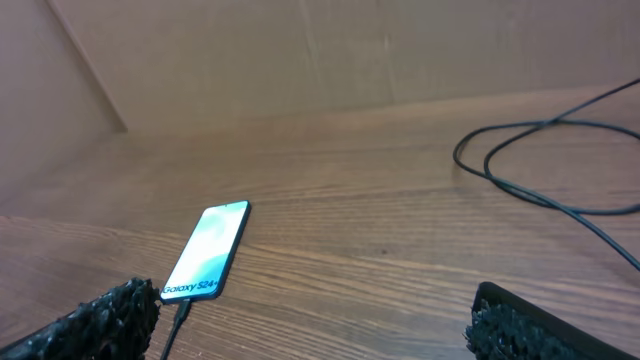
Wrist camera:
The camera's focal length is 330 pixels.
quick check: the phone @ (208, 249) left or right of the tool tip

left

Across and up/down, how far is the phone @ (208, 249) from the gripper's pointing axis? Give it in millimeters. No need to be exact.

137 left, 178 down

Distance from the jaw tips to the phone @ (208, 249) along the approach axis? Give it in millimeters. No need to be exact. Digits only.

259

